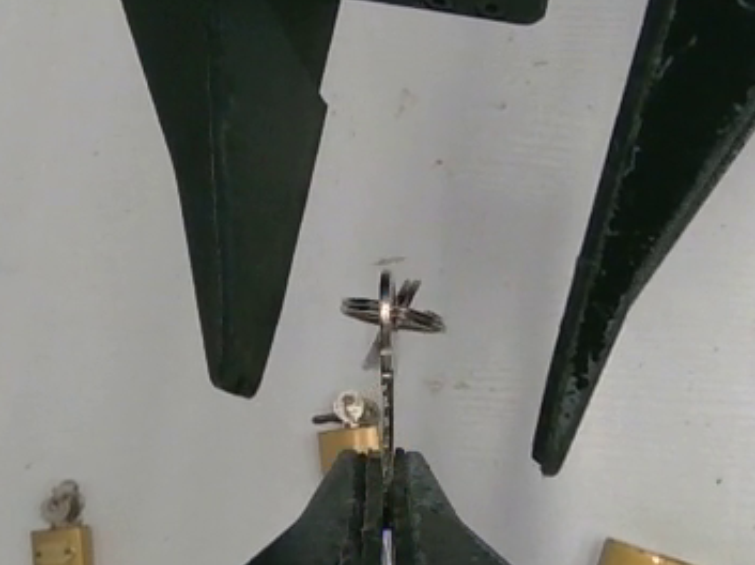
Question: In OpenGL-style texture coordinates with v = 0 at the bottom of the image, which has the greater v, the small brass padlock @ (356, 433) or the rectangular brass padlock @ (60, 551)?
(A) the small brass padlock (B) the rectangular brass padlock
Answer: A

Question: Along the camera's left-right direction, which way would the small brass padlock @ (356, 433) have to move to get closer to the rectangular brass padlock @ (60, 551): right or left?
(A) right (B) left
Answer: B

Question: If this image were projected onto a thin translucent screen, which side of the rectangular brass padlock @ (60, 551) would the small brass padlock @ (356, 433) seem to be on, right or left, to someone standing beside the projector?
(A) right (B) left
Answer: A

